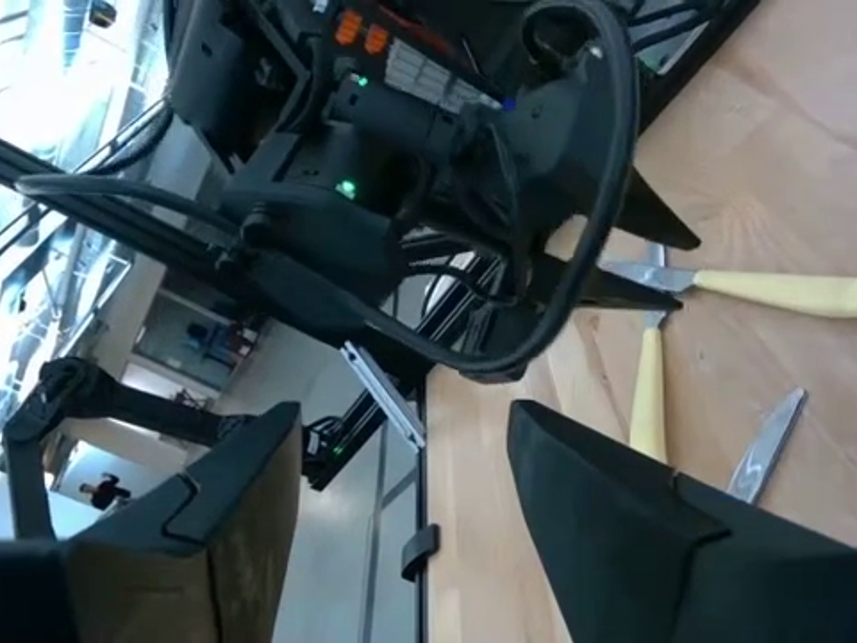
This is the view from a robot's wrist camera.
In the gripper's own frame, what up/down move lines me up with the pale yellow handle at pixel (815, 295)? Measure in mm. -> 33 down
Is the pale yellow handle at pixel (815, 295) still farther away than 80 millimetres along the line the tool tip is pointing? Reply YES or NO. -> YES
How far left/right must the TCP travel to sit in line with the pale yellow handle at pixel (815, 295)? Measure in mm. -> 230 to the right
